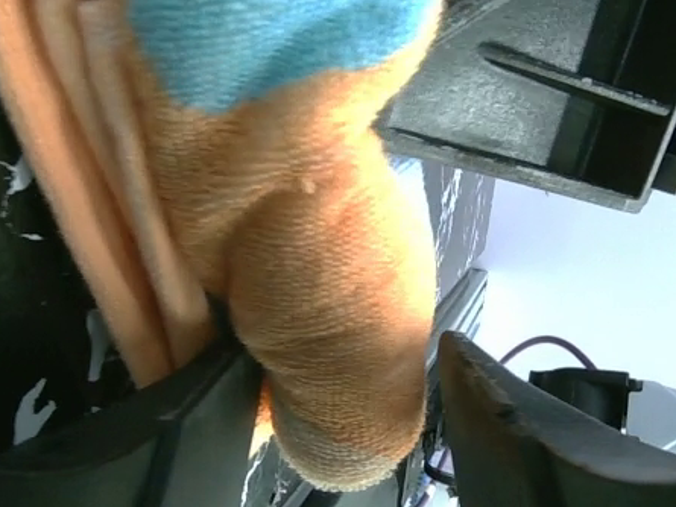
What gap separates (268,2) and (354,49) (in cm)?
1.3

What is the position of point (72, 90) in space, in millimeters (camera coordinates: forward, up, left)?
(83, 23, 37)

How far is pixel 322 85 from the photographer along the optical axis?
0.082m

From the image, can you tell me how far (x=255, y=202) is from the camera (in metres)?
0.091

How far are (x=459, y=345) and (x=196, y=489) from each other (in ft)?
0.215

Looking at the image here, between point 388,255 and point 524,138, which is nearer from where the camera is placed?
point 388,255

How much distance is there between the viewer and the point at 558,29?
128mm

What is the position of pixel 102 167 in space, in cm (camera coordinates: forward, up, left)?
(9.0, 1.3, 3.5)

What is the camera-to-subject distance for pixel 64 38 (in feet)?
0.261

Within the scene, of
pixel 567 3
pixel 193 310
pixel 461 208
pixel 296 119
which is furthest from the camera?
pixel 461 208

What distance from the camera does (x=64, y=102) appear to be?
0.278ft

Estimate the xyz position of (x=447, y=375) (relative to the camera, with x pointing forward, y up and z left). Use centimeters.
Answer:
(14.1, -2.9, -2.6)

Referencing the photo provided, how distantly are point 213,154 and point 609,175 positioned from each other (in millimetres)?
100

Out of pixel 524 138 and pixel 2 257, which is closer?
pixel 2 257

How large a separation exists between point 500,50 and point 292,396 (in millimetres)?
82

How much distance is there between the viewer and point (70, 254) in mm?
102

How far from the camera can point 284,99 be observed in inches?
3.24

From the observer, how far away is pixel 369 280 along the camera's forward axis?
0.329ft

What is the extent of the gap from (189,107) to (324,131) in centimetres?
1.9

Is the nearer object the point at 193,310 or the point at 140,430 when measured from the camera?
the point at 140,430

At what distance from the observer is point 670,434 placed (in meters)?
0.382

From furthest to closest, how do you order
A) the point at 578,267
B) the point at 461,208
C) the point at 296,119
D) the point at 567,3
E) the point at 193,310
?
the point at 578,267
the point at 461,208
the point at 567,3
the point at 193,310
the point at 296,119

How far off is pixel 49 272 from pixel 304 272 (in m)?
0.043
